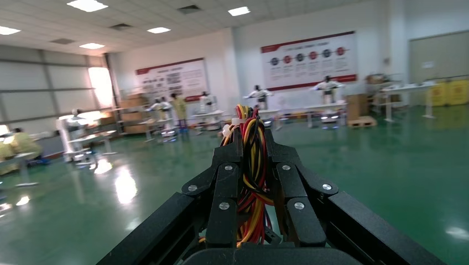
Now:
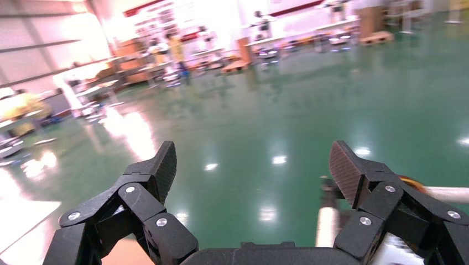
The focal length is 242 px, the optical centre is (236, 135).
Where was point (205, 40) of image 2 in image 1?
[206, 103]
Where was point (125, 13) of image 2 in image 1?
[137, 71]
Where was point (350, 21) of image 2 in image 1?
[339, 105]
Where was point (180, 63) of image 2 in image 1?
[179, 121]
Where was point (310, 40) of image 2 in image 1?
[303, 114]
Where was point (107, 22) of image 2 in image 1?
[118, 76]
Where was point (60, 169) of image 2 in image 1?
[32, 216]
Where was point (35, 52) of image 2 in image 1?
[44, 95]
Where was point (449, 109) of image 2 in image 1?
[426, 201]
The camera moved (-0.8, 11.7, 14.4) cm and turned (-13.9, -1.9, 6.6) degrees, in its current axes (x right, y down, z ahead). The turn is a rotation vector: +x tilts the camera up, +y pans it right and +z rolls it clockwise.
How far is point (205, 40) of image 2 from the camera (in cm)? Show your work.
In image 1: (206, 103)
Lens distortion: small
Corrected for the turn = (206, 103) rotated by (13.9, 1.9, -6.6) degrees = (205, 44)
Parallax in y = 44 - 40 = 4 px, too small to triangulate
Depth by eye ~ 893.7 cm
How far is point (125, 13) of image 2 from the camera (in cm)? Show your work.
In image 1: (137, 71)
Lens distortion: small
Corrected for the turn = (137, 71) rotated by (13.9, 1.9, -6.6) degrees = (127, 17)
Parallax in y = 17 - 13 = 4 px, too small to triangulate
Depth by eye ~ 902.5 cm
